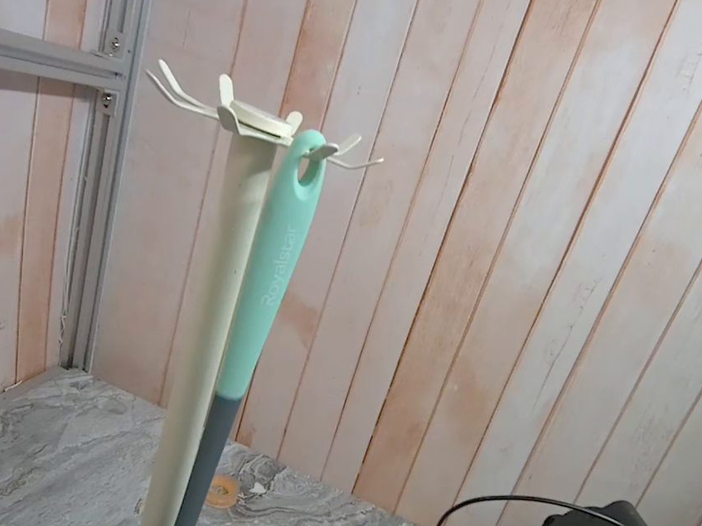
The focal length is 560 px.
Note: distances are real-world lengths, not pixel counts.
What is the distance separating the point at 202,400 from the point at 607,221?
0.559m

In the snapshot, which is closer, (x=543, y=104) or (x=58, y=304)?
(x=543, y=104)

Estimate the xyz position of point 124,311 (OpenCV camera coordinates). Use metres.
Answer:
(-0.319, 0.069, 0.775)

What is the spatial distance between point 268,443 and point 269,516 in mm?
178

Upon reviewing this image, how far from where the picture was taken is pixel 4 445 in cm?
57.2

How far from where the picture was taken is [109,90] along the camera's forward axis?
0.689m

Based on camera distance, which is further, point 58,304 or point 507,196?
point 58,304

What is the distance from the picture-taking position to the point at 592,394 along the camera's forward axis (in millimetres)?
686

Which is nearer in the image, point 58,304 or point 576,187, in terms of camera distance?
point 576,187

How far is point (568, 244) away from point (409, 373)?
245 mm

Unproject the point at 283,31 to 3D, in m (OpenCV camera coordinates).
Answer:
(-0.082, -0.250, 0.698)

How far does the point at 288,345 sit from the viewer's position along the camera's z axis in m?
0.755

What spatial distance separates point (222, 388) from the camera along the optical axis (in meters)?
0.239

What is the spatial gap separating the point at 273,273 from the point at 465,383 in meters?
0.546

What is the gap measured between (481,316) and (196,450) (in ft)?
1.659

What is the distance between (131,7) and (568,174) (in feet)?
1.769

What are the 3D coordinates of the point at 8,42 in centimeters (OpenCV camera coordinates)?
(-31.4, -18.5, 53.2)

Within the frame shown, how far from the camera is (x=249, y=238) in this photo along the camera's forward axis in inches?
9.06

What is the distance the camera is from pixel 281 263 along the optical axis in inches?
8.64

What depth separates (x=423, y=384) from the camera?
72.7cm

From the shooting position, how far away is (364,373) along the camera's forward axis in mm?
740
